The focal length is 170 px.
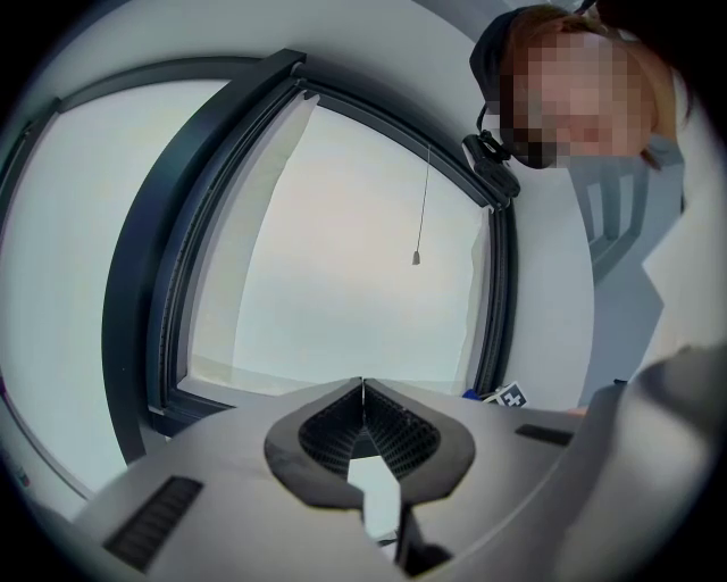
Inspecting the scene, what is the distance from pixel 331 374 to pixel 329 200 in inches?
14.79

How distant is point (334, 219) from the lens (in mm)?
349

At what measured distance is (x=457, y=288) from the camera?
0.49m

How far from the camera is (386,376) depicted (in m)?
0.39

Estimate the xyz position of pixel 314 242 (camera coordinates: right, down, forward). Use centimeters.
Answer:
(-9.9, -10.1, 33.3)

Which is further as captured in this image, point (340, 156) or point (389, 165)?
point (389, 165)

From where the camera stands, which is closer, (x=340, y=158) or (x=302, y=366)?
(x=302, y=366)

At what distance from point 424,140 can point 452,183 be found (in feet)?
0.70

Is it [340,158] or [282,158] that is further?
[340,158]

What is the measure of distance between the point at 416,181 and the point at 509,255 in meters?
0.42

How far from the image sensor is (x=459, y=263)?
50.2 cm

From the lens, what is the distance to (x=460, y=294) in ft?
1.64

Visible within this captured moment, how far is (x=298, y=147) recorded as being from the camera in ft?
1.04

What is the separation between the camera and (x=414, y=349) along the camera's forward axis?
16.62 inches

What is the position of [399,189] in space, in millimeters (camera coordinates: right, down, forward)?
(98, -280, 418)

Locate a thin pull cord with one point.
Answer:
[423, 206]

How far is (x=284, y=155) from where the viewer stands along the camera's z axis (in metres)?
0.31

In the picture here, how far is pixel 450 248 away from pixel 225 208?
1.889 feet
